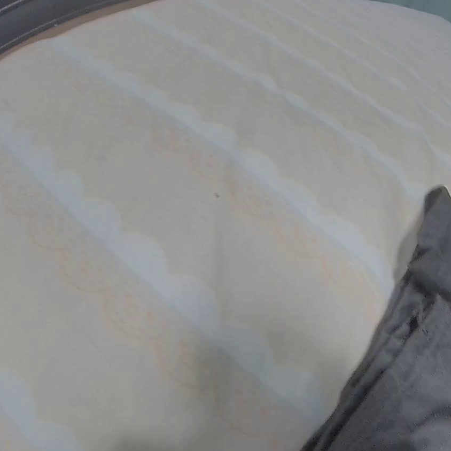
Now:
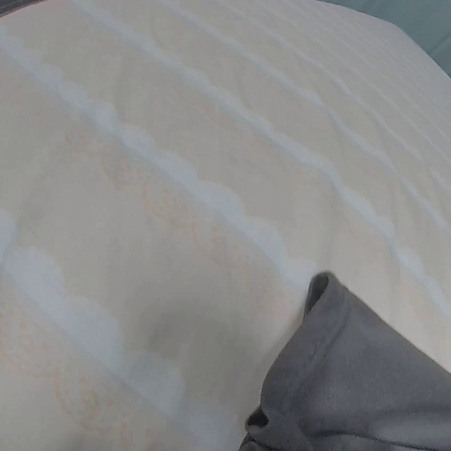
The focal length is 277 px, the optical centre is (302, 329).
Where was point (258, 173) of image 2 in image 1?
[379, 129]
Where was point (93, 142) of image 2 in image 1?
[269, 96]
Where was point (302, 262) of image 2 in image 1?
[416, 185]
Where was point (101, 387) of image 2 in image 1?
[308, 228]
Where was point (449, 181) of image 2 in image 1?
out of view
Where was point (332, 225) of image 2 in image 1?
[430, 167]
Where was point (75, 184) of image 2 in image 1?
[267, 117]
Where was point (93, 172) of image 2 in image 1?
[277, 113]
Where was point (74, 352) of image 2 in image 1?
[288, 206]
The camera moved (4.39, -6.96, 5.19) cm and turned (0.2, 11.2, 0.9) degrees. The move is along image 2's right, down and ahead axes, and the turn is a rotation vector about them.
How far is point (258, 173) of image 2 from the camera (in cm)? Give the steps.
Match in image 1: (379, 129)
Lens distortion: too large to triangulate
Depth by eye ≈ 13.8 cm
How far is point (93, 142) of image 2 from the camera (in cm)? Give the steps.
Match in image 1: (269, 96)
Lens distortion: too large to triangulate
Depth by eye ≈ 9.5 cm
